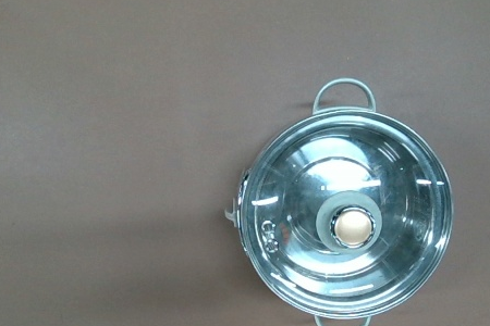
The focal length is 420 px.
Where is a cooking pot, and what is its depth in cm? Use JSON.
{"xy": [342, 210], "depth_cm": 43.3}
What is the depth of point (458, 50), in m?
0.57
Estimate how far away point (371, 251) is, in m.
0.54
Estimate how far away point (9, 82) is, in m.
0.59
